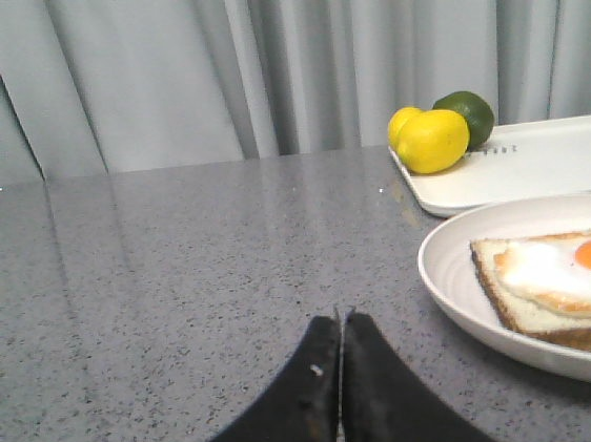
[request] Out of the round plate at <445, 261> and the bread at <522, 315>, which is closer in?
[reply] The bread
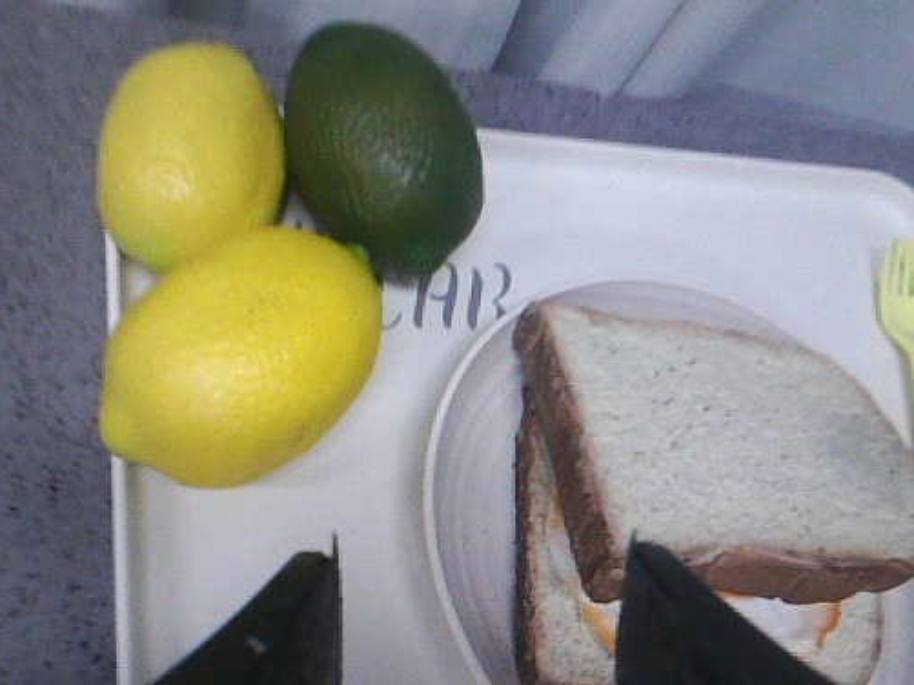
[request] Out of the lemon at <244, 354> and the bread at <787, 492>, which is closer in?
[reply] The lemon
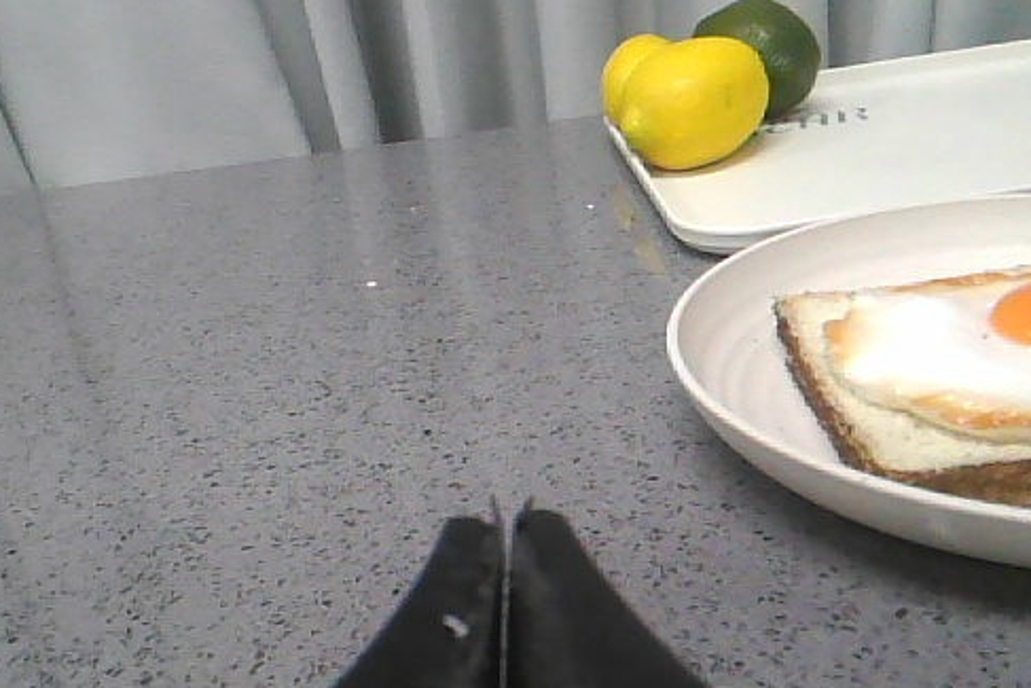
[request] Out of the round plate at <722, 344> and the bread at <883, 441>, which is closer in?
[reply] The bread
